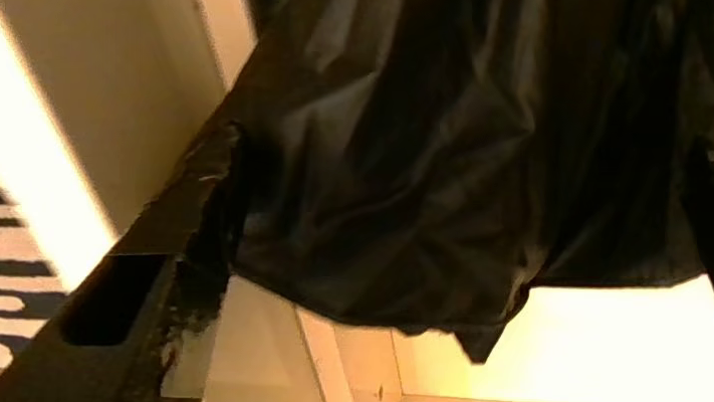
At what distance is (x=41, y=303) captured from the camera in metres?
0.89

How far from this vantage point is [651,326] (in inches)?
11.52

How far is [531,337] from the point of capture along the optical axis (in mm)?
312

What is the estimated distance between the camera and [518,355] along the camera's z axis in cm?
32.4

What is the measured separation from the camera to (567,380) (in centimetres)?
33.1

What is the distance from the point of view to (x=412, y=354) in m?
0.34
